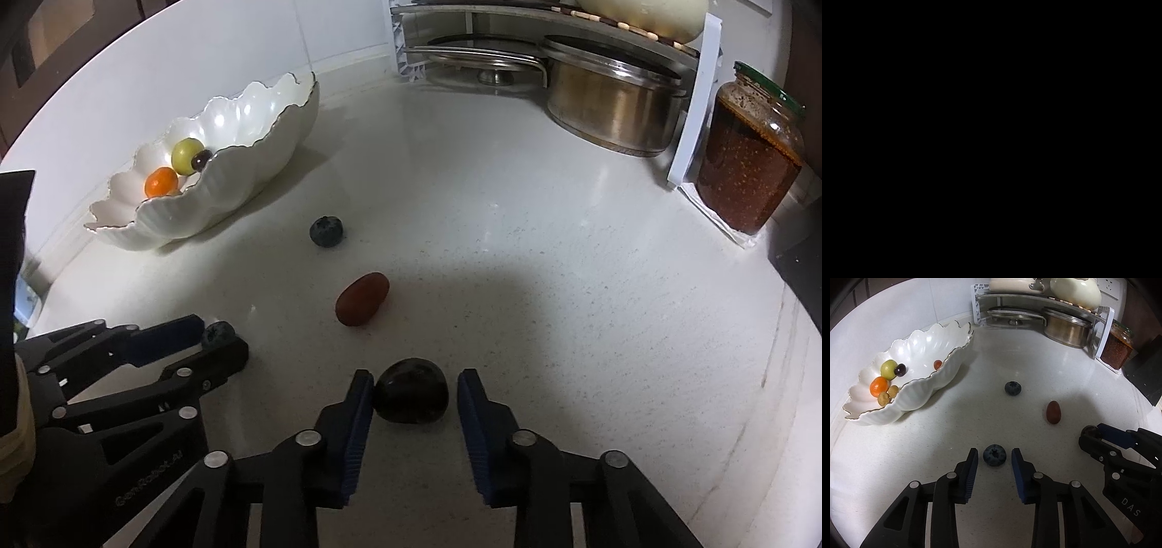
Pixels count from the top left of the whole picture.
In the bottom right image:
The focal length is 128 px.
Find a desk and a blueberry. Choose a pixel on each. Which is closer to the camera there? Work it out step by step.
Desk: pixel (934, 444), depth ~ 13.9 cm
Blueberry: pixel (994, 455), depth ~ 11.6 cm
Depths: 11.6 < 13.9
Closer to the camera: blueberry
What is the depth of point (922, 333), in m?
0.235
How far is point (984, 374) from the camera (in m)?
0.202
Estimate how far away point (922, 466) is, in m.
0.123
